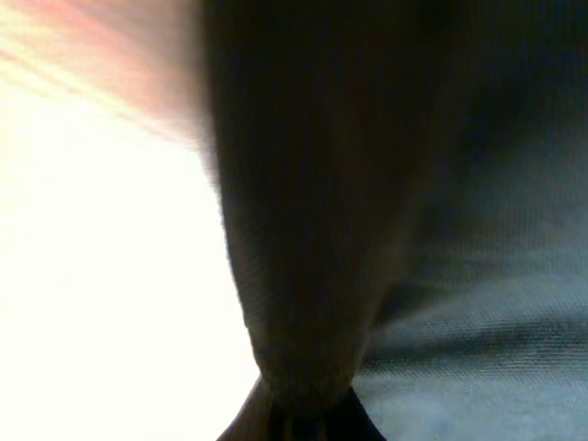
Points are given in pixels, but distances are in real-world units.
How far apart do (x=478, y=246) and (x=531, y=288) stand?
0.022 metres

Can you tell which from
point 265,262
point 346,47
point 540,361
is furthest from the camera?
point 540,361

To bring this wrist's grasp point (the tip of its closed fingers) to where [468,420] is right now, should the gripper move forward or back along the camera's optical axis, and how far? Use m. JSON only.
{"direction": "forward", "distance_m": 0.035}

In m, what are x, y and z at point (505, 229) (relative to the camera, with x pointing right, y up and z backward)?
(0.047, -0.002, -0.087)

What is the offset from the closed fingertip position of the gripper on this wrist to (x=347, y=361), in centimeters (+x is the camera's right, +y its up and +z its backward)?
(1.2, -0.2, -0.6)

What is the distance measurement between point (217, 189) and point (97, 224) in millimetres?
28

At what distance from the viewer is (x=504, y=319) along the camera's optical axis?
0.104 meters

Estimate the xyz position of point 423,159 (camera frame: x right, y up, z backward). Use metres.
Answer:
(0.025, 0.012, -0.076)

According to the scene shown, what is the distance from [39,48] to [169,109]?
2.1cm

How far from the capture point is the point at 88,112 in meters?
0.068

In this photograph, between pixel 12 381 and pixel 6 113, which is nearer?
pixel 6 113

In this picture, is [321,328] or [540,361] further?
[540,361]

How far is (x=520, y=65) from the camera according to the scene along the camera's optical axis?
0.206ft

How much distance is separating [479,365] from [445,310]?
27 millimetres

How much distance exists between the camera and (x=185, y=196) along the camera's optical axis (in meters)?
0.076

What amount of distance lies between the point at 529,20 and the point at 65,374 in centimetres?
13.3

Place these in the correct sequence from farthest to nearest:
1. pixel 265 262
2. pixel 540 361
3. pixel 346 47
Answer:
1. pixel 540 361
2. pixel 265 262
3. pixel 346 47

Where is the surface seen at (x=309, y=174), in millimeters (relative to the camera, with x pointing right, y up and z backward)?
(3, 9, -74)

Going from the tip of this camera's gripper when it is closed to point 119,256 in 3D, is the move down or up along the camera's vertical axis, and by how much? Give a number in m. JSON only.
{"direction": "up", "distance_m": 0.026}

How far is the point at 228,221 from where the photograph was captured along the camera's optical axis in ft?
0.254

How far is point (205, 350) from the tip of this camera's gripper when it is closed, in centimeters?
2.6

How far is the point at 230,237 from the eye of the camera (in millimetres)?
80

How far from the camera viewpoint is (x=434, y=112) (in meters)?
0.070

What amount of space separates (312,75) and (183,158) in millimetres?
27

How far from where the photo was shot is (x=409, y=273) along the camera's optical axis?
3.64 inches

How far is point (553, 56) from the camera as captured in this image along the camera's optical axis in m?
0.060
